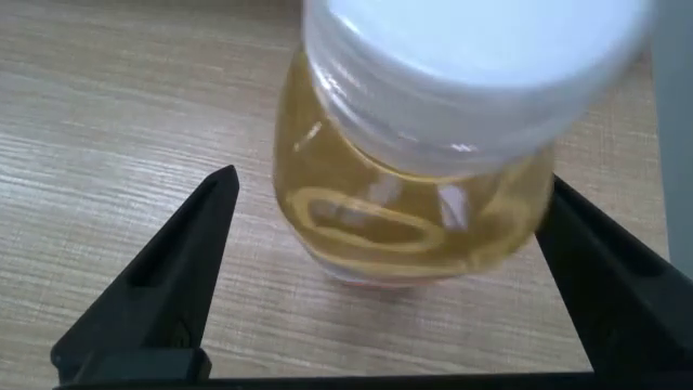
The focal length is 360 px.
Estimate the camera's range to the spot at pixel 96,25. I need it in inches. 9.9 in
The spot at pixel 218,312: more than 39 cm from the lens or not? No
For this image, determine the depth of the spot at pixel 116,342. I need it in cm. 6.3 cm
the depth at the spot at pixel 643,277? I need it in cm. 7.4 cm
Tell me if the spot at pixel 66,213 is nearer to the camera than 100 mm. No
